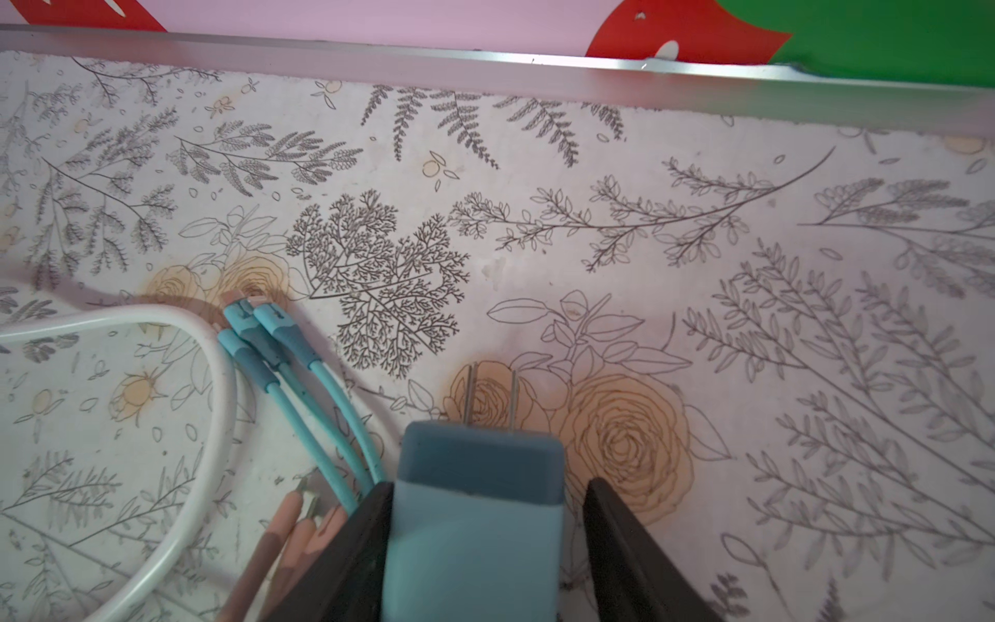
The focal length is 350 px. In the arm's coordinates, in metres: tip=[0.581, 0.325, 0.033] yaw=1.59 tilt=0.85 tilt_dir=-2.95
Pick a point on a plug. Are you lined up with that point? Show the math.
Plug: at (480, 485)
Spot straight below the gripper: (487, 502)
Offset right in the image ~ 0.002 m
Offset up in the image ~ 0.006 m
Image right, in the arm's axes = (cos(yaw), sin(yaw)) = (cos(1.59), sin(1.59)) = (-0.019, 1.000)
Image up, in the arm's axes = (-sin(yaw), cos(yaw)) = (-1.000, -0.019)
Move = offset right * image right + offset up * image up = 0.002 * (-0.019, 1.000) + 0.006 * (-1.000, -0.019) = (-0.006, 0.002) m
Target = tip + move = (0.581, 0.325) + (-0.006, 0.002) = (0.575, 0.327) m
Distance to move = sqrt((-0.006)**2 + 0.002**2) = 0.006 m
Lined up (within 0.02 m)? 0.006 < 0.02, so yes
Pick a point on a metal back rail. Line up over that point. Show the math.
Metal back rail: at (538, 65)
Spot straight below the gripper: (487, 502)
Offset right in the image ~ 0.022 m
Offset up in the image ~ 0.166 m
Image right, in the arm's axes = (cos(yaw), sin(yaw)) = (cos(1.59), sin(1.59)) = (-0.019, 1.000)
Image up, in the arm's axes = (-sin(yaw), cos(yaw)) = (-1.000, -0.019)
Move = offset right * image right + offset up * image up = 0.022 * (-0.019, 1.000) + 0.166 * (-1.000, -0.019) = (-0.166, 0.019) m
Target = tip + move = (0.581, 0.325) + (-0.166, 0.019) = (0.415, 0.344) m
Distance to move = sqrt((-0.166)**2 + 0.019**2) = 0.167 m
Lined up before moving (within 0.02 m)? 0.167 >= 0.02, so no
